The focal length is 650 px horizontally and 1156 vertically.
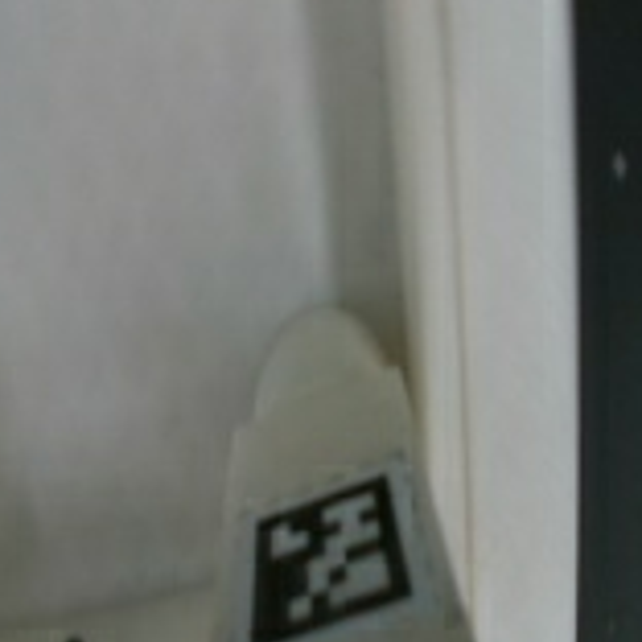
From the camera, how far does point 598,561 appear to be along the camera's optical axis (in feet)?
0.536

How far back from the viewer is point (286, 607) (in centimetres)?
8.6

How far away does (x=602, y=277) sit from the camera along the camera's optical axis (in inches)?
5.93

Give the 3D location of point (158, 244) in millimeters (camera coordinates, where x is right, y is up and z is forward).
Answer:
(-36, 9, 143)

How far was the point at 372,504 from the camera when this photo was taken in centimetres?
9.6

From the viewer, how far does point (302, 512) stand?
98mm

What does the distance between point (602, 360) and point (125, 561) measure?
0.117 metres

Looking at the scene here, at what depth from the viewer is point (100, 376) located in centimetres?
14.7

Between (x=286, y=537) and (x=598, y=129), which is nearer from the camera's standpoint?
(x=286, y=537)

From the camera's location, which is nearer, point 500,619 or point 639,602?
point 500,619

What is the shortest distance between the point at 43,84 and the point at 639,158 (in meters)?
0.129

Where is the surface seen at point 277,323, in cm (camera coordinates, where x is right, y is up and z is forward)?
(-1.0, 0.0, 14.7)

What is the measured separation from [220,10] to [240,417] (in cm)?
5.1

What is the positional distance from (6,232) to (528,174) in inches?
4.24

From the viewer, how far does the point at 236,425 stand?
15.0 cm

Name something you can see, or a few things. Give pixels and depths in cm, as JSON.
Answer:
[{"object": "leg", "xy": [347, 524], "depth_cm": 9.4}]

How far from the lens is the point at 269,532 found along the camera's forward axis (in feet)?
0.319
